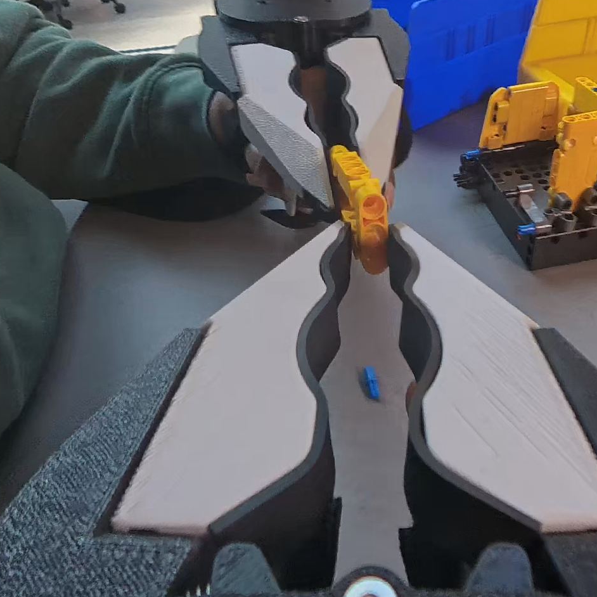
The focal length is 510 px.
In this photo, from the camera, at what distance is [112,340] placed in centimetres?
29.1

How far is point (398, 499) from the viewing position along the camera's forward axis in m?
0.20

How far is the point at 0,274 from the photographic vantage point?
276 mm

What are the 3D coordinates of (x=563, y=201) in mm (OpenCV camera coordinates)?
(145, -53, 253)

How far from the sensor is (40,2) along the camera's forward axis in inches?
145.16

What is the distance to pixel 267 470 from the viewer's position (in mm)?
72

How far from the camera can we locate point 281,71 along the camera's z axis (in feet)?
0.67

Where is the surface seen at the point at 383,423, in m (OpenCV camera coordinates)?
(0.040, 0.054, 0.224)

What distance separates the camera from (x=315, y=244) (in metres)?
0.12

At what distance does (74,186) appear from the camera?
15.07 inches

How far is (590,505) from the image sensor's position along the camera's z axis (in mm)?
61

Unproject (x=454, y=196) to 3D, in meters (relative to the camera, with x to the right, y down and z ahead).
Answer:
(0.112, -0.072, 0.340)
